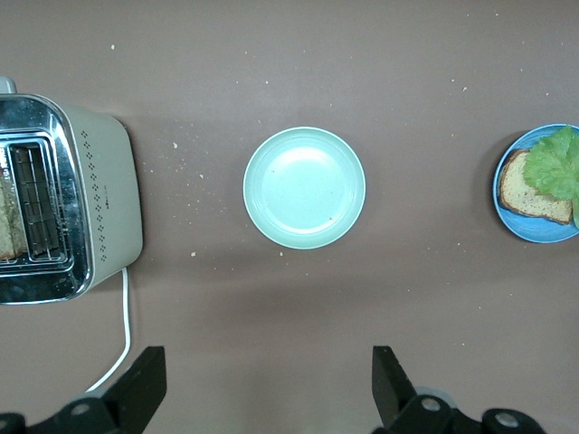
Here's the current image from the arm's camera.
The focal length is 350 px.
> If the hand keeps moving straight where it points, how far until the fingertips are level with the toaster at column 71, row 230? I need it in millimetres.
roughly 250 millimetres
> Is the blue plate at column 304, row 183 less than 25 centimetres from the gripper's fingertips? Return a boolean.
false
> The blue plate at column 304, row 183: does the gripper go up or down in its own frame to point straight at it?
up
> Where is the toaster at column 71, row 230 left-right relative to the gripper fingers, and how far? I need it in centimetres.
left by 25.2 centimetres
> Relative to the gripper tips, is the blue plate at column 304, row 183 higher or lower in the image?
higher
